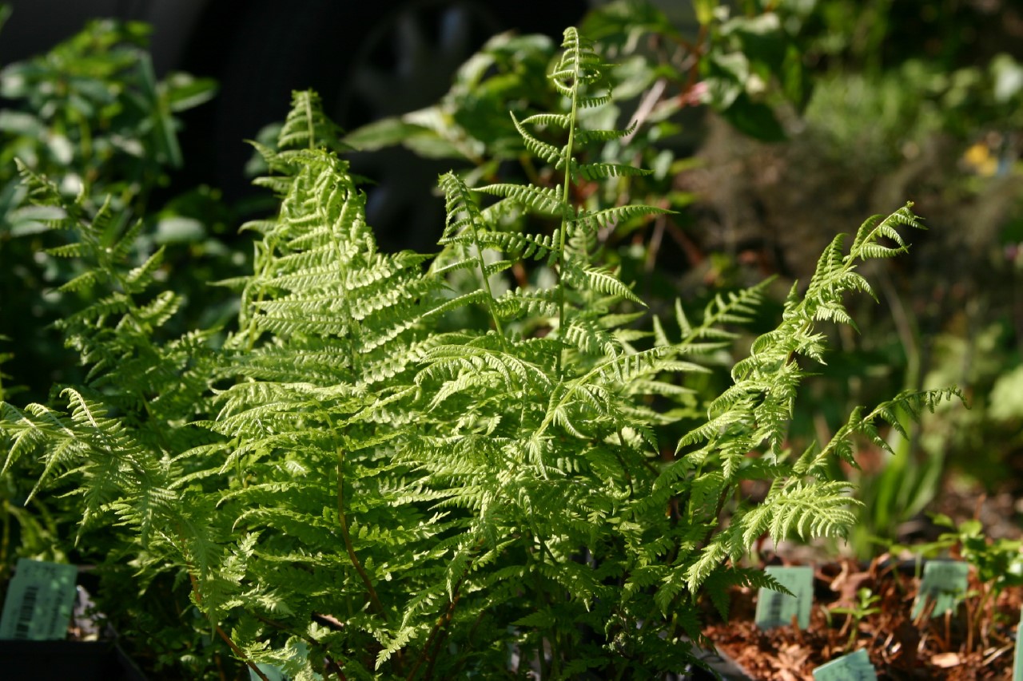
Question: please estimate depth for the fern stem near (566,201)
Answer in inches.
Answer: 45.7 in

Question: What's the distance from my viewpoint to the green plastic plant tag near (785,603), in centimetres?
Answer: 148.5 cm

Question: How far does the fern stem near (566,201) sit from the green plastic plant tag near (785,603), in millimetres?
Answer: 527 mm

